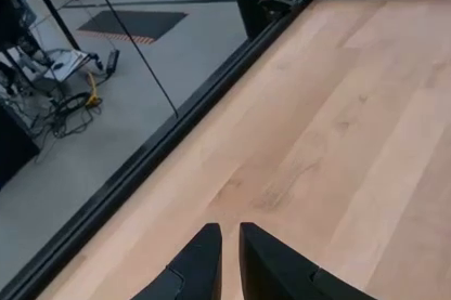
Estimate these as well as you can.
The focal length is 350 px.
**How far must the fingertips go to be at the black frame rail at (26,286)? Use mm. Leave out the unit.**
380

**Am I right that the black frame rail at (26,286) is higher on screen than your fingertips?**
no

